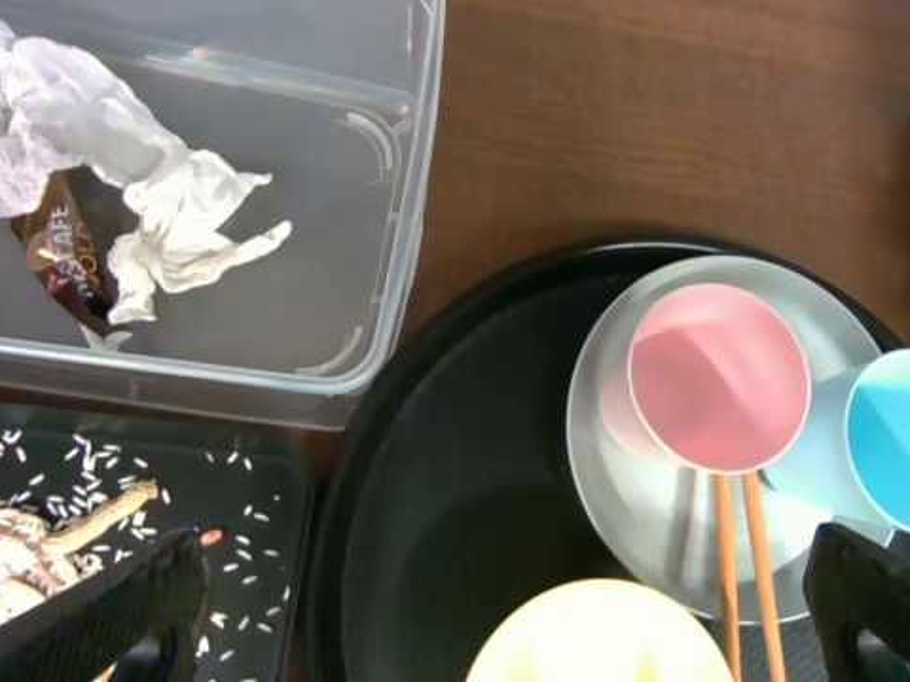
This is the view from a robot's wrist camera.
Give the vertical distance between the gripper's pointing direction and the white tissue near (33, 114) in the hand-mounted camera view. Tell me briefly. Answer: Move 44 mm up.
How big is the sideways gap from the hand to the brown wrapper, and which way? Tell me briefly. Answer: Around 205 mm to the left.
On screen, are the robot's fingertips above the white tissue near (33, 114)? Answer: No.
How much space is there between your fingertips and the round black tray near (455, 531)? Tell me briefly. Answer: About 217 mm straight-line.
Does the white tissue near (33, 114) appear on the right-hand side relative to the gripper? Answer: no
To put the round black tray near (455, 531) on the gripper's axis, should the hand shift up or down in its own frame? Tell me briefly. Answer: The gripper should go down.
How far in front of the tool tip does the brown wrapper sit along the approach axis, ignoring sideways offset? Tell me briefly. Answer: Something like 194 mm.
